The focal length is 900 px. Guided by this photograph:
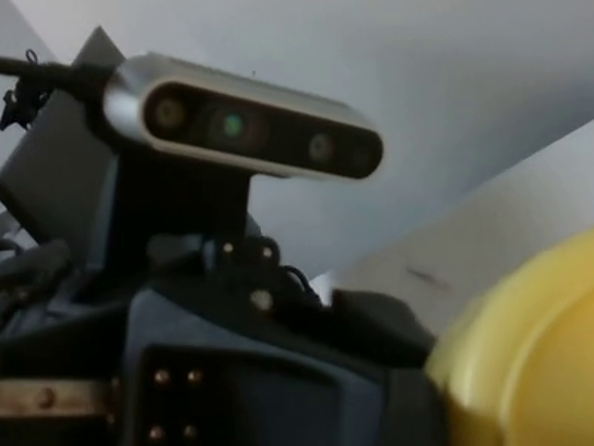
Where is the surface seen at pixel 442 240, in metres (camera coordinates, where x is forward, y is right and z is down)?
(1.208, 0.196, 0.024)

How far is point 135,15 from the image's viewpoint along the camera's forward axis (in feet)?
5.144

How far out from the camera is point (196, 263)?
0.246m

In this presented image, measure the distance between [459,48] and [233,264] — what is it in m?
1.355

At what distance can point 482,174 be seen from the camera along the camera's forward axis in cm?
167.3

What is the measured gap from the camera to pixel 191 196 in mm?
264

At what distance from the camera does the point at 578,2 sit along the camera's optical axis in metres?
1.460

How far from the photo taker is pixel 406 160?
5.507 ft

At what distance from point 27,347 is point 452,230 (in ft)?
3.412

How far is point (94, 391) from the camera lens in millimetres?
207

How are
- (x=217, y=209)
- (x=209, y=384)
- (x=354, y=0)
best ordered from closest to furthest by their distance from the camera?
(x=209, y=384)
(x=217, y=209)
(x=354, y=0)

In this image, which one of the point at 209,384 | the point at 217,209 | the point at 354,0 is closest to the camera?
the point at 209,384

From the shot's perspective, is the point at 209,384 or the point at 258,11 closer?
the point at 209,384

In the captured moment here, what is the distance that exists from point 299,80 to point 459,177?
35.5cm

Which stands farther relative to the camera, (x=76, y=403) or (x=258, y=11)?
(x=258, y=11)

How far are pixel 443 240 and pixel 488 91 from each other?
0.471 meters

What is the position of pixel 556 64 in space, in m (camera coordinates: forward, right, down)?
(1.526, 0.445, -0.272)

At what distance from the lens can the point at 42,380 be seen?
0.677ft

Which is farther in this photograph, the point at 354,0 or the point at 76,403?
the point at 354,0

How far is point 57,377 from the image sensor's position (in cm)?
20.9

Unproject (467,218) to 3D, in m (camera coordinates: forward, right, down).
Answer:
(1.210, 0.231, -0.006)

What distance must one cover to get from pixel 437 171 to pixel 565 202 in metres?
0.607

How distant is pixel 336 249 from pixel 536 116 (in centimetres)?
46.6
